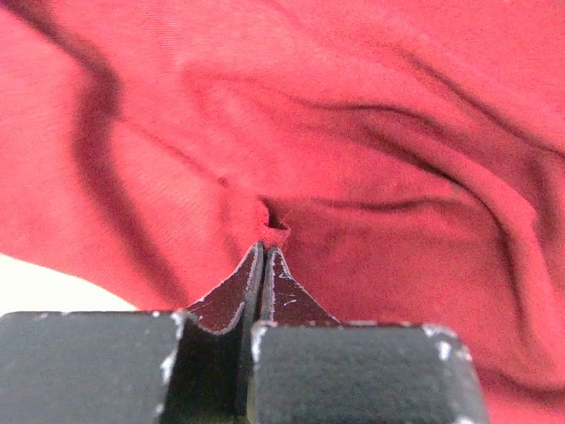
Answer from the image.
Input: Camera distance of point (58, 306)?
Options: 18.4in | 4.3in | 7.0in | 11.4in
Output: 7.0in
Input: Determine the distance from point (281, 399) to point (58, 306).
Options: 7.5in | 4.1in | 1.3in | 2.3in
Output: 7.5in
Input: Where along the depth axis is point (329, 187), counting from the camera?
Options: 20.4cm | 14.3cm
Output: 14.3cm
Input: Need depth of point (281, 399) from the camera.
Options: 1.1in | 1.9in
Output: 1.1in
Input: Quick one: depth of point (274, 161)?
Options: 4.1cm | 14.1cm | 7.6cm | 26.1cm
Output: 14.1cm
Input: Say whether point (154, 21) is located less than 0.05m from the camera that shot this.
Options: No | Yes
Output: No
